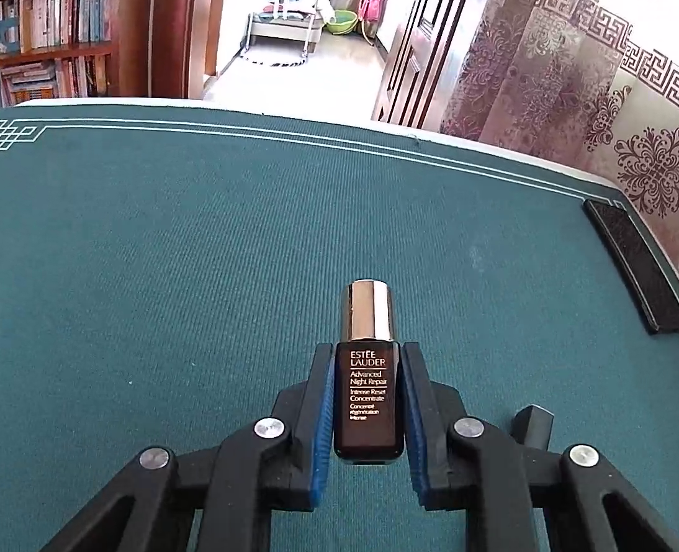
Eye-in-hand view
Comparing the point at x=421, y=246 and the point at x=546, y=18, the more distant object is the point at x=546, y=18.
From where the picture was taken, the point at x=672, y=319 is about 25.0 cm away.
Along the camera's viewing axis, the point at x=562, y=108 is 40.8 cm out.
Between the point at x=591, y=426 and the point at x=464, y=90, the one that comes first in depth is the point at x=591, y=426.
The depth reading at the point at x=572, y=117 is 41.2 cm.
